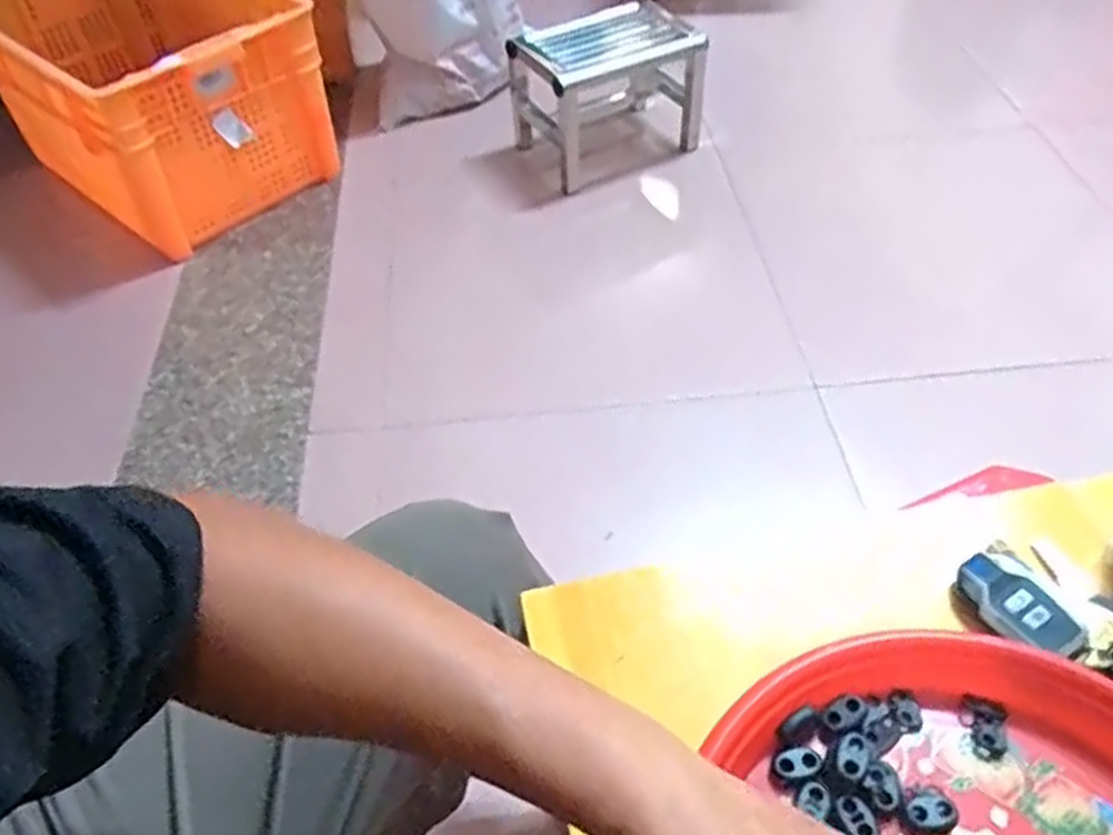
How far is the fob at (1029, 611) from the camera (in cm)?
40.1
